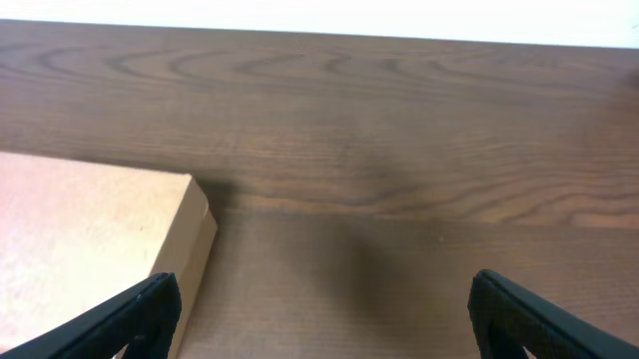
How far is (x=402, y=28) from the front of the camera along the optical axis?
543mm

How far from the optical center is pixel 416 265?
1.079 feet

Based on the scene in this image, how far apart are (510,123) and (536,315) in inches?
17.70

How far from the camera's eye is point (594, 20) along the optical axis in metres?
0.518

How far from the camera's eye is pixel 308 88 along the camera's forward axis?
475 millimetres

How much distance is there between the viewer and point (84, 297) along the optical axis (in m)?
0.203

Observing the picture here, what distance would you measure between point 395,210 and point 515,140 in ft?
0.685

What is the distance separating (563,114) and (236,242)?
484mm

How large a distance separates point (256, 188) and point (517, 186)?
1.026 feet

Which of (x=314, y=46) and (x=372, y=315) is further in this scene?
(x=314, y=46)

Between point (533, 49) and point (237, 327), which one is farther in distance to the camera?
point (533, 49)

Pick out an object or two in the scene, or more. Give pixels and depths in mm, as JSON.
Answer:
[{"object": "box", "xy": [90, 248], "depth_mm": 222}]

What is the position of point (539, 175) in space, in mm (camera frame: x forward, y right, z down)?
(399, 277, -4)

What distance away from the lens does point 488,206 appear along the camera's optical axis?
1.216ft

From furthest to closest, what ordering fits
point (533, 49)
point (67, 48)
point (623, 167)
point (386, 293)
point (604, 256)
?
point (533, 49) > point (67, 48) > point (623, 167) > point (604, 256) > point (386, 293)

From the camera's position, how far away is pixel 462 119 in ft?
1.475

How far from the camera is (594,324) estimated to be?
30.2 cm

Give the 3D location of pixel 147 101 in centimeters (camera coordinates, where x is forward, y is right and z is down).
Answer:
(44.8, -23.6, -10.7)
